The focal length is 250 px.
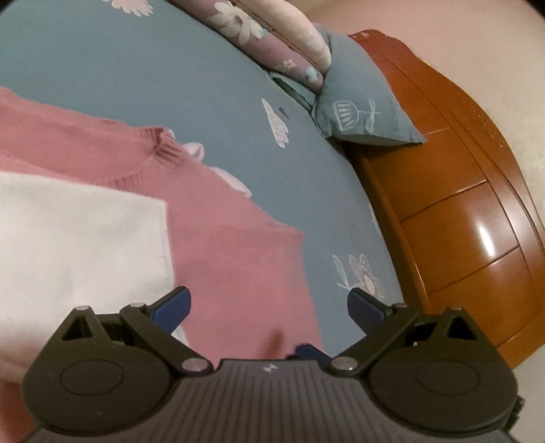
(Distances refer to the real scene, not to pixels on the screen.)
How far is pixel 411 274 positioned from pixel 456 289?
159 mm

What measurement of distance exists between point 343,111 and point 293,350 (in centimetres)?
71.7

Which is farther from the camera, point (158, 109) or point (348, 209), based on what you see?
point (348, 209)

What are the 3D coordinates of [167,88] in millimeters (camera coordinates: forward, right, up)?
(239, -116, 160)

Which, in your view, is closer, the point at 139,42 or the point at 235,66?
the point at 139,42

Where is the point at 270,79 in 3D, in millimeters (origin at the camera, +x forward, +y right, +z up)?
(614, 2, 413)

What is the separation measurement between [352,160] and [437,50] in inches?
36.41

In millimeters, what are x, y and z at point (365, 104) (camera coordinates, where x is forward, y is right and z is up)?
(697, 305, 399)

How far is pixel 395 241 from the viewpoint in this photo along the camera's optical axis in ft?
2.426

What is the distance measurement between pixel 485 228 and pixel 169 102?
2.899 feet

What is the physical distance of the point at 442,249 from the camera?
652 millimetres

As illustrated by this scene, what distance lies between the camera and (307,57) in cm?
65.4

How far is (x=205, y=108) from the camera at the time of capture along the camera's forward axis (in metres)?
0.282

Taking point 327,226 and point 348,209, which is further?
point 348,209

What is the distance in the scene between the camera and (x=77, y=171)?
0.120 metres

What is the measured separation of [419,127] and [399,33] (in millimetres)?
867

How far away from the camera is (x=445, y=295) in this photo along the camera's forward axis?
2.009ft

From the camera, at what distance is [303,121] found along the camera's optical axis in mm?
635

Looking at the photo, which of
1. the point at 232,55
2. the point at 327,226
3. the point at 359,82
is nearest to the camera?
the point at 327,226

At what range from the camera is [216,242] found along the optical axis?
0.602 ft

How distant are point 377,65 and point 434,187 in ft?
2.322

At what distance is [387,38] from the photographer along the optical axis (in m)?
1.003

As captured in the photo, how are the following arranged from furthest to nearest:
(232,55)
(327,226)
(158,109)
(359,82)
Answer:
(359,82), (232,55), (327,226), (158,109)
